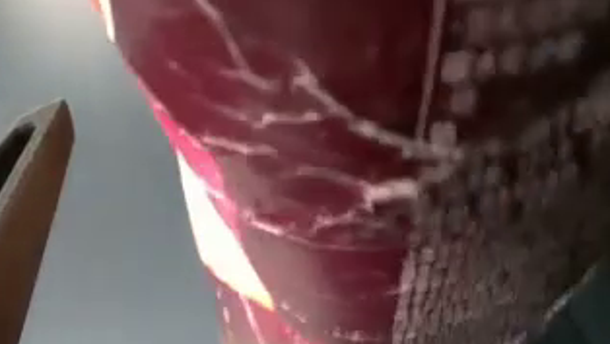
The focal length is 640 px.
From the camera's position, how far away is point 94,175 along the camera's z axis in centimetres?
22.6

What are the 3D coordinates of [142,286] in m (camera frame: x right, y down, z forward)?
(-0.053, 0.037, 0.206)

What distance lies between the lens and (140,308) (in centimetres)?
20.2

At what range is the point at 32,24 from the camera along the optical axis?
266 mm

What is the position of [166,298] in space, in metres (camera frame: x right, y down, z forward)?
(-0.045, 0.040, 0.204)

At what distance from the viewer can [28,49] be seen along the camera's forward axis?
258 mm

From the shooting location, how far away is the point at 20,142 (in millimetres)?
101

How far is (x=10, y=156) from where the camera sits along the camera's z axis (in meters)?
0.10

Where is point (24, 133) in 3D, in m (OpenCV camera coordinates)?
(-0.047, -0.007, 0.103)

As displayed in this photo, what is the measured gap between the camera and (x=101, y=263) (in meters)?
0.21

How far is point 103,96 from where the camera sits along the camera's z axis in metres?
0.24

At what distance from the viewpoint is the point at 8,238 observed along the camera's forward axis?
0.09 m
